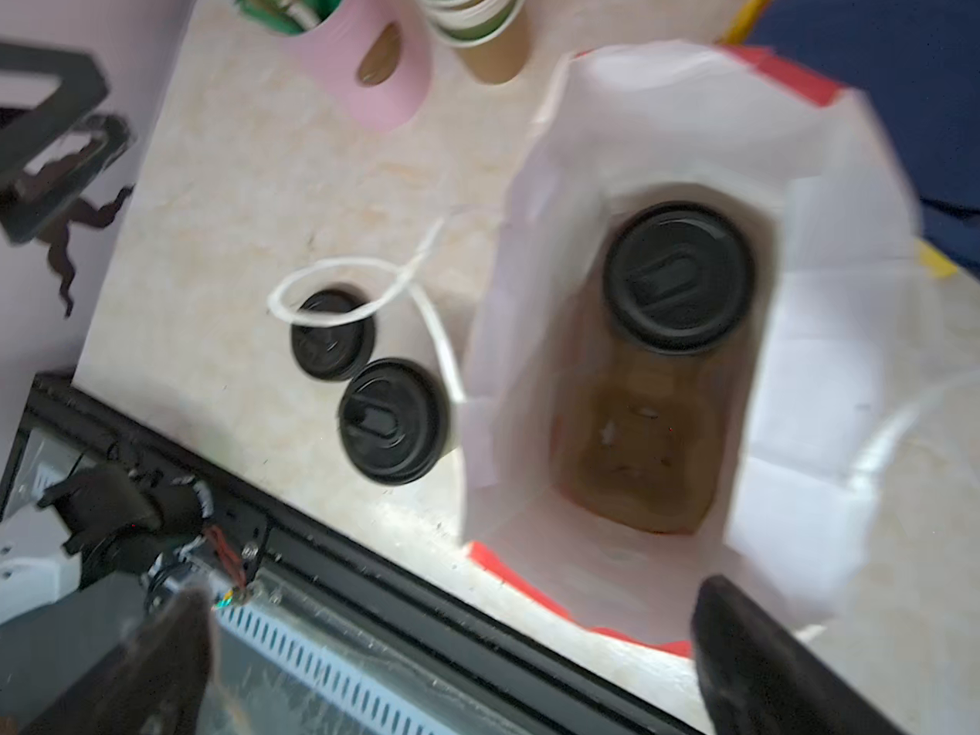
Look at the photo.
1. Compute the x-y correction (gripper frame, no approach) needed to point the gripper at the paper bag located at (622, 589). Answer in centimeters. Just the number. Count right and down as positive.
(7.2, 10.7)
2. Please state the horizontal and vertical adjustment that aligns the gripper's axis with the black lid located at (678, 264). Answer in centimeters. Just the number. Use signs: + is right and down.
(13.4, 2.7)
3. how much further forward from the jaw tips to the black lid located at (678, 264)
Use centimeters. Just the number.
21.8
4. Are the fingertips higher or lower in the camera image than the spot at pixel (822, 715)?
Higher
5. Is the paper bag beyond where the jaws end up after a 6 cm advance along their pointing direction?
Yes
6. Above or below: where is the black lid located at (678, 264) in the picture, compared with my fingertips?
Above
